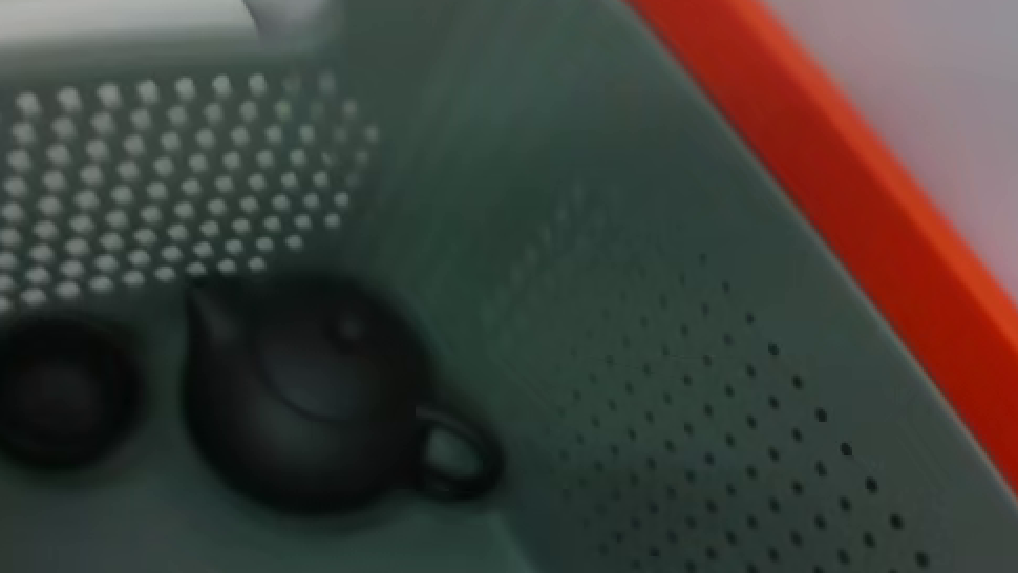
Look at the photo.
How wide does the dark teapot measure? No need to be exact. Around 8 centimeters.
